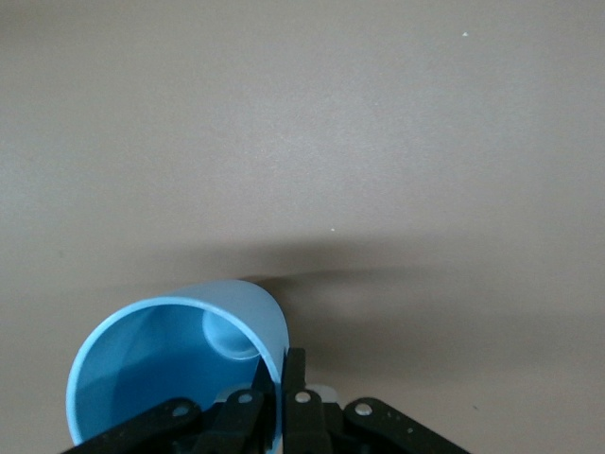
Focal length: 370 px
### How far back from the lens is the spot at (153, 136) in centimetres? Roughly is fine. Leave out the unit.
23

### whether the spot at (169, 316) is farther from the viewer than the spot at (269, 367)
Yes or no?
yes

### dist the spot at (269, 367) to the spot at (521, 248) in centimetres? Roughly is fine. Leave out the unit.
18

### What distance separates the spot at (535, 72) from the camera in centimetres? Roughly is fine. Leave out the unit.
21

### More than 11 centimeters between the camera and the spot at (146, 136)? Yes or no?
yes

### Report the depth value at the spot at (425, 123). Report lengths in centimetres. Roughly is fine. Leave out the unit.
22

